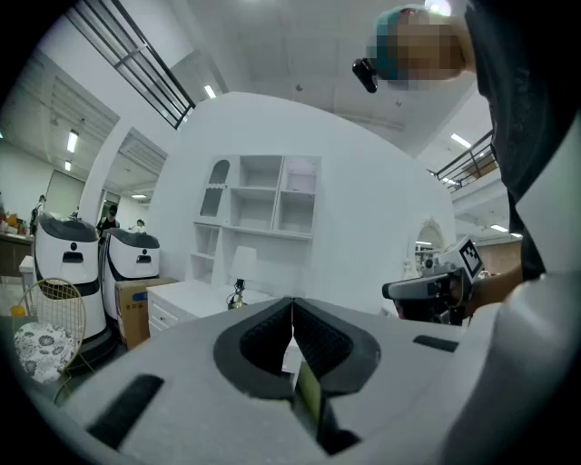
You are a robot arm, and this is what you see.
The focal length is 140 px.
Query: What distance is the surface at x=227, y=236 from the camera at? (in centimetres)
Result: About 107 centimetres.
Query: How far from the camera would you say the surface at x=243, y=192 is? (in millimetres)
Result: About 1103 millimetres.
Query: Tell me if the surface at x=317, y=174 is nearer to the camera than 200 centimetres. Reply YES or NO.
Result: YES.
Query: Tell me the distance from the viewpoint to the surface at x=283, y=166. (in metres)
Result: About 1.02 metres.
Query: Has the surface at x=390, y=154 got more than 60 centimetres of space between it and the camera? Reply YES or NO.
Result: YES.
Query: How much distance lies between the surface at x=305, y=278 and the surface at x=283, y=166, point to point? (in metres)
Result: About 0.92 metres.
